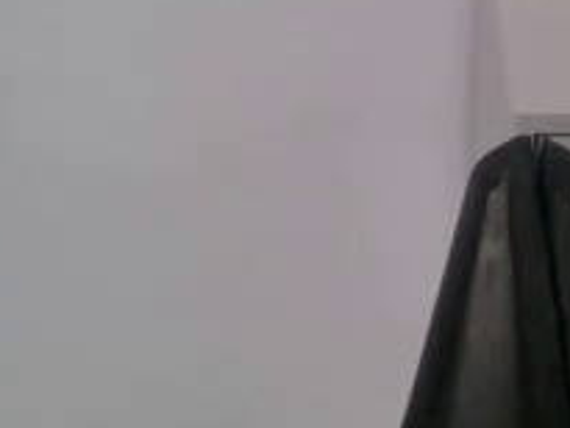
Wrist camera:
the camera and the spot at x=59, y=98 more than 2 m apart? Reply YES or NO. NO
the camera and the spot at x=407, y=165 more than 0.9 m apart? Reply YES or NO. NO
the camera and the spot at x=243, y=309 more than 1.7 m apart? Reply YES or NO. NO
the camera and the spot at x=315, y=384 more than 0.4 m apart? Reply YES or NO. YES
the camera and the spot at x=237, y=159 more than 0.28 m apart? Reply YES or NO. YES
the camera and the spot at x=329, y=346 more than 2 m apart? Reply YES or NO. NO
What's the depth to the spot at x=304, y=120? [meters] roughly 0.640 m
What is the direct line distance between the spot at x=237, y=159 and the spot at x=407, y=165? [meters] roughly 0.122 m
